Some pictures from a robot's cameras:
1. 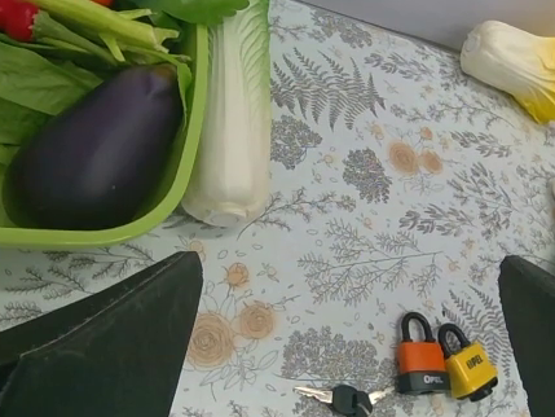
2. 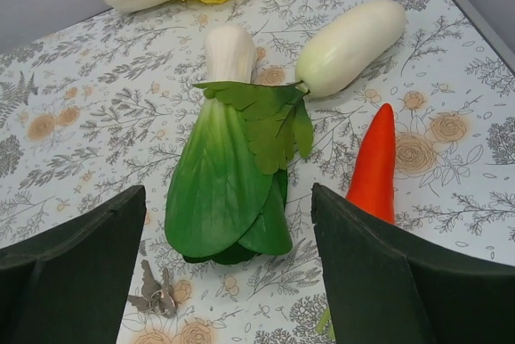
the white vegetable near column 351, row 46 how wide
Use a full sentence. The real-world width of the white vegetable near column 351, row 46 is close to 0.053 m.
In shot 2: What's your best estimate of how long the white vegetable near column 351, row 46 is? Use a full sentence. End to end, the white vegetable near column 351, row 46 spans about 0.119 m.
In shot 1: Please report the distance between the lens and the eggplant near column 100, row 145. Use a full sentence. Seen from the camera, the eggplant near column 100, row 145 lies at a depth of 0.307 m.
